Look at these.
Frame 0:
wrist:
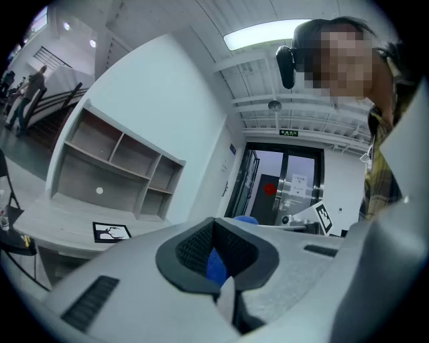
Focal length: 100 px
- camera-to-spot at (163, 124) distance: 0.8 m
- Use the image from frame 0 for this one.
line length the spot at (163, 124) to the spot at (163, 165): 0.4 m
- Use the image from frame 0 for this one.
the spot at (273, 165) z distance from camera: 2.5 m
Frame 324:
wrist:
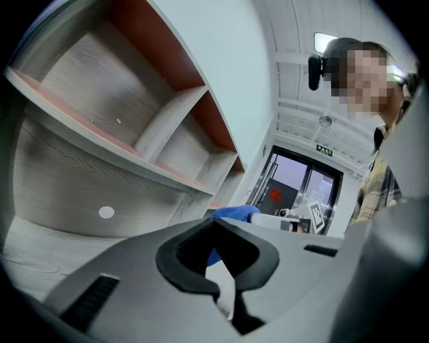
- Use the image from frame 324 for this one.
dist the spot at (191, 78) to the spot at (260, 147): 1.5 m
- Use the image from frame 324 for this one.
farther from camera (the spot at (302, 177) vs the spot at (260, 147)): the spot at (302, 177)
